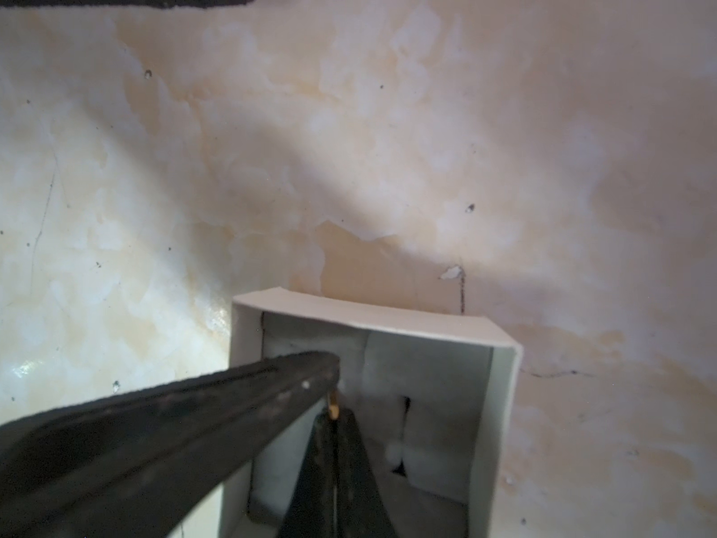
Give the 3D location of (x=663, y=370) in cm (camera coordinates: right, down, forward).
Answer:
(9.1, 2.8, 9.9)

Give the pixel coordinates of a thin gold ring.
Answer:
(334,410)

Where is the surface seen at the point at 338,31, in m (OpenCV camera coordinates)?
(-0.008, -0.082, 0.108)

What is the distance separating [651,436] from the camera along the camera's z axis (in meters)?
0.100

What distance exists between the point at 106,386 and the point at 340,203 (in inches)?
4.97

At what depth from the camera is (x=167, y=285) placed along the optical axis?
120mm

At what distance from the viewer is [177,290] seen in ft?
0.392

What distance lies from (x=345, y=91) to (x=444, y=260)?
0.067 m

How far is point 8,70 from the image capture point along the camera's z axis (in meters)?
0.128

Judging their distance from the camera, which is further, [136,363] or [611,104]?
[136,363]

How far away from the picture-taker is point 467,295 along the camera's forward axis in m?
0.106

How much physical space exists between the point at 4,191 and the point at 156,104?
0.298 ft

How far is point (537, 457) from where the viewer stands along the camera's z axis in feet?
0.342

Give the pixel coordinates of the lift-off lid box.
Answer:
(382, 317)

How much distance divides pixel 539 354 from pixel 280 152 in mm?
111

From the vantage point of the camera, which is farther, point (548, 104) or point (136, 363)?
point (136, 363)

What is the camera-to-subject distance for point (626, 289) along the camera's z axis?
0.100 metres

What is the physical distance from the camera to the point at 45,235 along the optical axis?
128 millimetres
